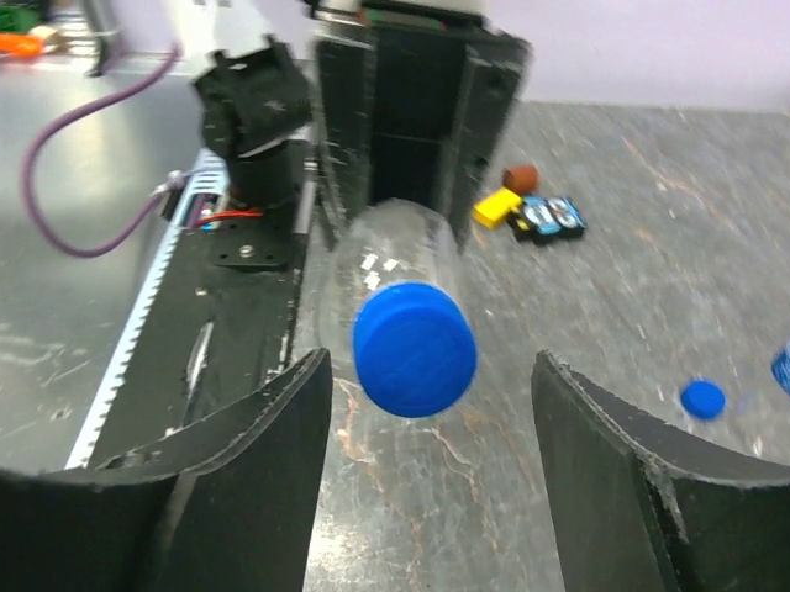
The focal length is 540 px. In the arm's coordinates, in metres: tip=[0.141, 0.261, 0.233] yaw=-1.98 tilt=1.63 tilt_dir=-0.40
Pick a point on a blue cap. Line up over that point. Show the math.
Blue cap: at (412, 336)
Going straight down, the gripper lands at: (432, 357)
Offset right in the picture ≈ -0.006 m
Offset up in the picture ≈ -0.010 m, ignoring height (the point only appears above the landing spot because of the viewpoint)
Picture right, in the arm's axes = (cos(yaw), sin(yaw)) = (cos(-1.98), sin(-1.98)) = (-0.398, -0.917)
Picture up, in the arm's axes = (-sin(yaw), cos(yaw)) = (0.917, -0.398)
Move = offset right × picture right + offset up × picture up = -0.006 × (-0.398, -0.917) + (-0.010) × (0.917, -0.398) = (-0.007, 0.009) m
Goal = tip + move = (0.141, 0.261) + (-0.007, 0.009) = (0.134, 0.270) m
Length of the move = √((-0.007)² + 0.009²) = 0.011 m
Lined up already (within 0.02 m)? 0.011 < 0.02, so yes
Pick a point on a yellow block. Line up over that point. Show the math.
Yellow block: at (493, 209)
Going straight down, the gripper lands at: (432, 357)
Offset right in the picture ≈ 0.075 m
Offset up in the picture ≈ 0.338 m
Picture right, in the arm's axes = (cos(yaw), sin(yaw)) = (cos(-1.98), sin(-1.98)) = (-0.398, -0.917)
Picture up, in the arm's axes = (-sin(yaw), cos(yaw)) = (0.917, -0.398)
Move = offset right × picture right + offset up × picture up = 0.075 × (-0.398, -0.917) + 0.338 × (0.917, -0.398) = (0.280, -0.203) m
Goal = tip + move = (0.141, 0.261) + (0.280, -0.203) = (0.421, 0.058) m
Length of the move = √(0.280² + (-0.203)²) = 0.346 m
Lined up already (within 0.02 m)? 0.346 ≥ 0.02, so no
